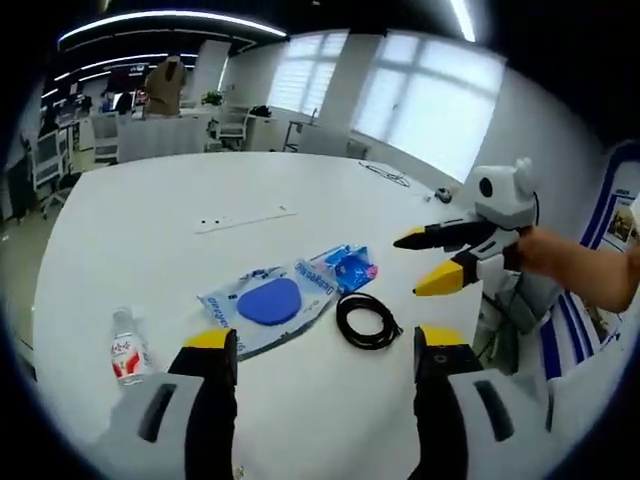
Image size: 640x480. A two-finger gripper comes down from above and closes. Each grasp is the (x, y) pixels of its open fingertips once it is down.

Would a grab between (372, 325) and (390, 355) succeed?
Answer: Yes

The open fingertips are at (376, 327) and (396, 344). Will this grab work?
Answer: Yes

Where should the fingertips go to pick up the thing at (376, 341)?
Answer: [[372, 324], [391, 309]]

